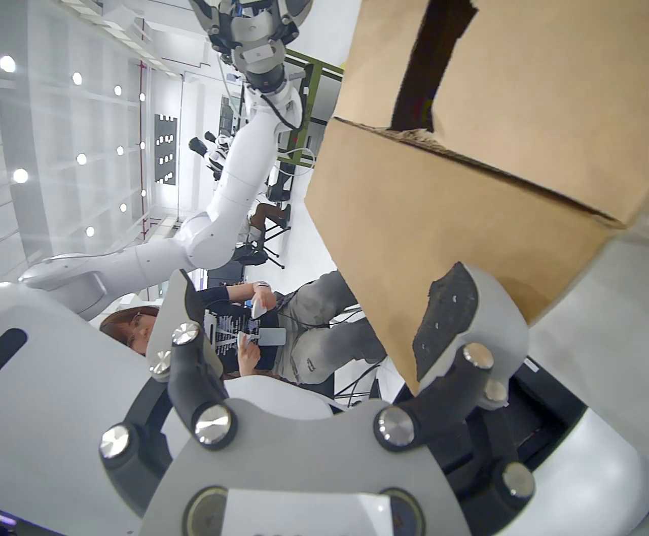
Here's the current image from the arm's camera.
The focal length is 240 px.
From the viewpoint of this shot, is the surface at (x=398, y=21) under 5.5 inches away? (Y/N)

N

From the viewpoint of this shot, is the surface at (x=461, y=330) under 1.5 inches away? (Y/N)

N

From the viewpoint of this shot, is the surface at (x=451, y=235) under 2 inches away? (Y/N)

N

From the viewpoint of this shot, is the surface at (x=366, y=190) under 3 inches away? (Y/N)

N

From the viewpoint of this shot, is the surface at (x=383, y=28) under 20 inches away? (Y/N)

Y

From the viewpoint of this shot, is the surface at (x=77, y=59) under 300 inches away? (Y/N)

Y

